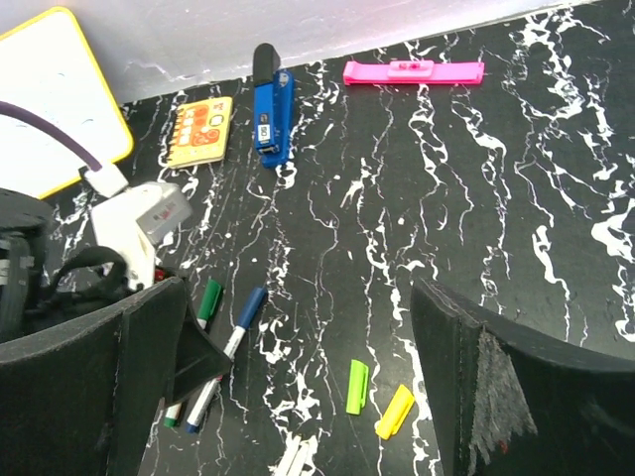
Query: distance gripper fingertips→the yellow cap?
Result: approx. 20.0 centimetres
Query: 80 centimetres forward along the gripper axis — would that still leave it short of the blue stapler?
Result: no
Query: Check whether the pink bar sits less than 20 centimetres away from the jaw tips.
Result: no
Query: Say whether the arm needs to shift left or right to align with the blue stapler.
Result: left
